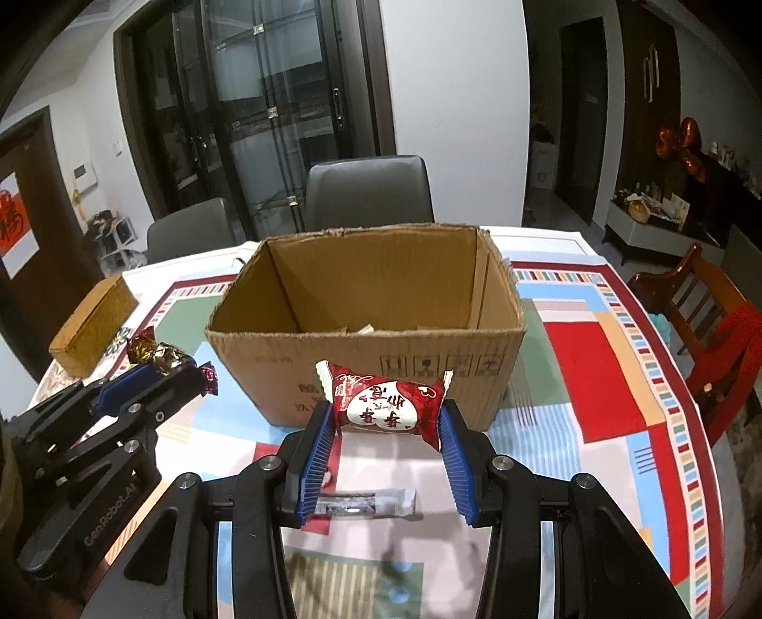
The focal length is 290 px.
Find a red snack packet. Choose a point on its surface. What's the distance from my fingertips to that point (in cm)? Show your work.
Where the fingertips would meet: pixel (388, 408), depth: about 12.9 cm
Red snack packet: pixel (366, 400), depth: about 11.0 cm
Ahead = object depth - fingertip depth = 11.0 - 12.9 = -1.9 cm
Right of the fingertips: about -0.8 cm
Down from the fingertips: about -0.9 cm
Distance = sqrt(ahead^2 + right^2 + down^2) = sqrt((-1.9)^2 + (-0.8)^2 + (-0.9)^2) = 2.2 cm
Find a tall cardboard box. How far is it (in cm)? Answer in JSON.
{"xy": [435, 289], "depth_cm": 32.1}
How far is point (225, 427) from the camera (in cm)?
29.7
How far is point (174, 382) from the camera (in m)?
0.116
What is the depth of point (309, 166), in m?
1.291
